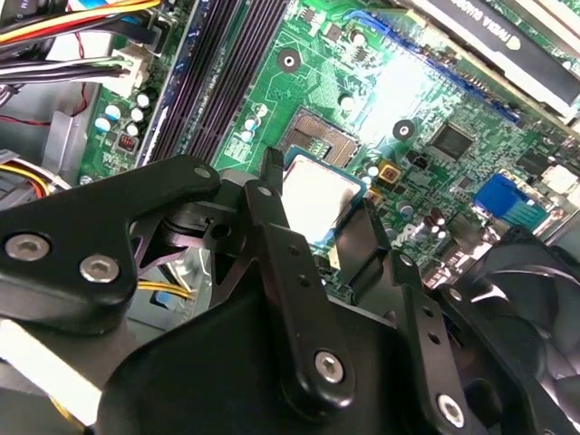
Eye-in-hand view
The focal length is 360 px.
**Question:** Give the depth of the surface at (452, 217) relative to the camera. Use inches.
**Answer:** 9.3 in

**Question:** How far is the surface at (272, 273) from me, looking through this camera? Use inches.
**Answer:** 3.1 in

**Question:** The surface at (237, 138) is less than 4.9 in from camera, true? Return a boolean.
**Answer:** false

